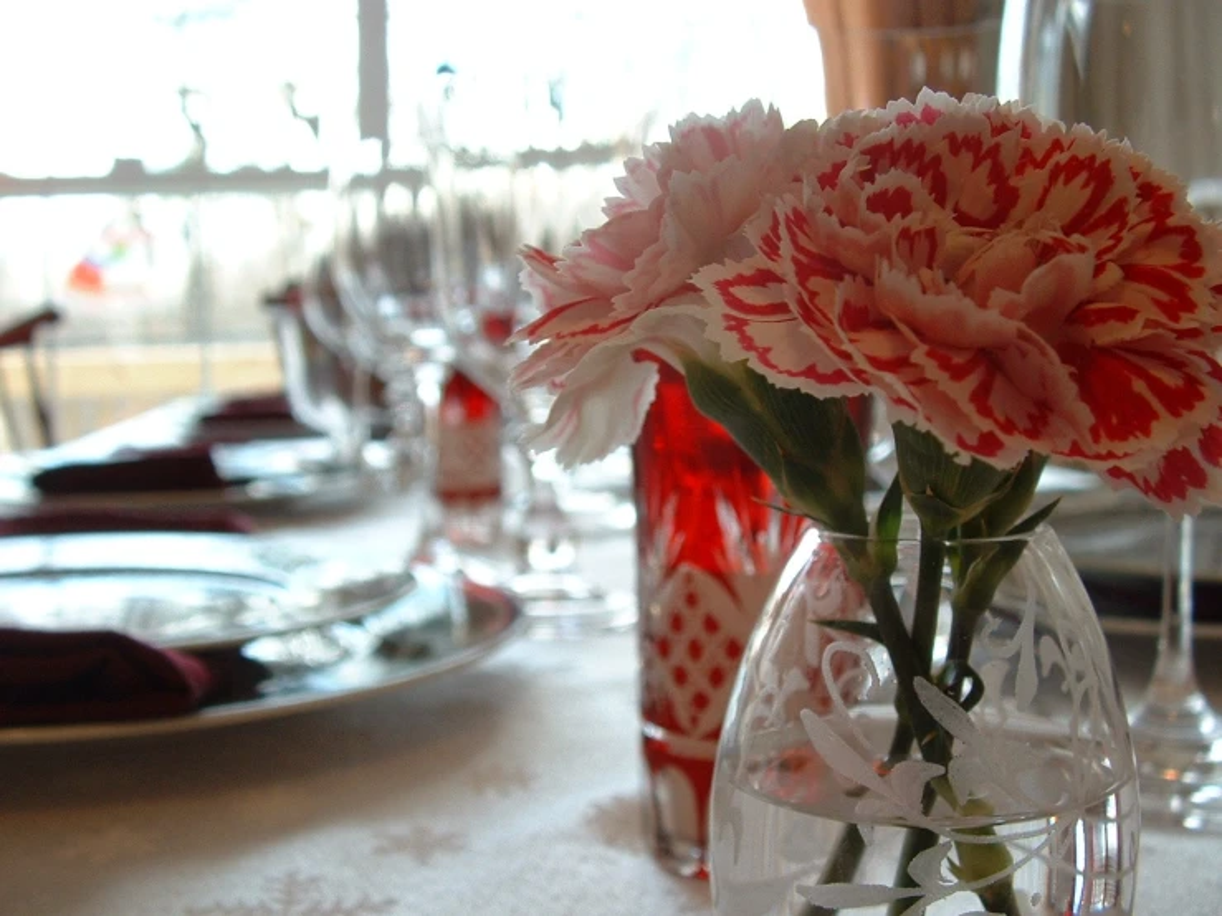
Is the red patterned drinking glass @ 693,604 or the carnation flower @ 644,275 the nearer one?
The carnation flower.
What's the physical length of the glass vase rim @ 916,539, in centimeters?
4.8 cm.
Not the pixel distance, the real one: how far is the stemmed glassware @ 490,361 from the folded napkin @ 136,472, in centimeters?
29.4 cm.
What would the carnation flower @ 644,275 measure tip to tip, in centimeters?
7.7 cm.
The length of the red patterned drinking glass @ 693,604 is what, in centimeters?
12.6 cm.
Which one is farther, camera-wise: the glass vase rim @ 916,539 or the stemmed glassware @ 490,361?
The stemmed glassware.
I'm curious how long the stemmed glassware @ 490,361 is. Use centimeters.
19.5 cm.
How far are the red patterned drinking glass @ 693,604 and the glass vase rim @ 916,539 from each other, in centimeters?
14.8 cm.
